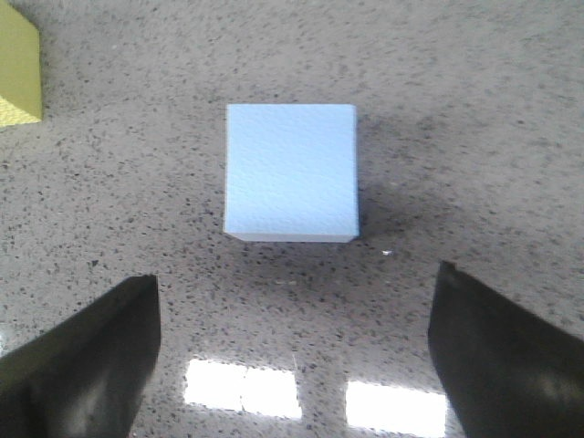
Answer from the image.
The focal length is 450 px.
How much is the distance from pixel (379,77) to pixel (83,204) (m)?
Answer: Approx. 0.192 m.
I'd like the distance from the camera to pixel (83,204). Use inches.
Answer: Approx. 10.5 in.
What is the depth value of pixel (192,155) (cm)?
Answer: Approx. 26.8 cm.
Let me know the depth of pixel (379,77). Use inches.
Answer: Approx. 10.7 in.
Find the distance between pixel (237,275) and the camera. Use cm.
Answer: Approx. 25.5 cm.
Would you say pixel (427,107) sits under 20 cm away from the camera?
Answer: No.
